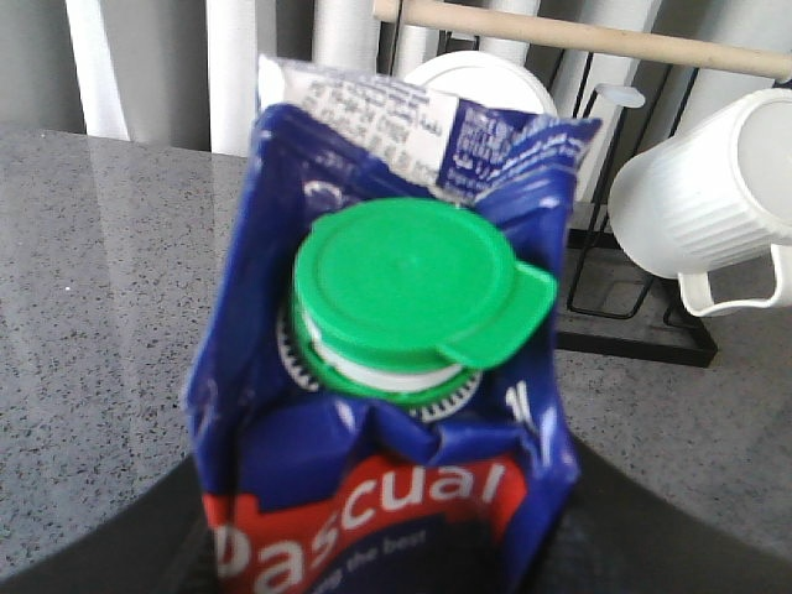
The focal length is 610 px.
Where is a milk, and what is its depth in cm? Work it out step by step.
Pixel: (371, 433)
Endpoints: (211, 323), (553, 344)
Size in pixels = √((553 − 211)² + (344 − 323)²) = 343 px
True size ≈ 4.1 cm
Distance from the camera = focal length × true size ÷ size in pixels = 610 × 4.1 ÷ 343 = 7.3 cm
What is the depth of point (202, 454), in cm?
6.8
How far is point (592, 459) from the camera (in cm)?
8.6
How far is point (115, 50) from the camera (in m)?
0.463
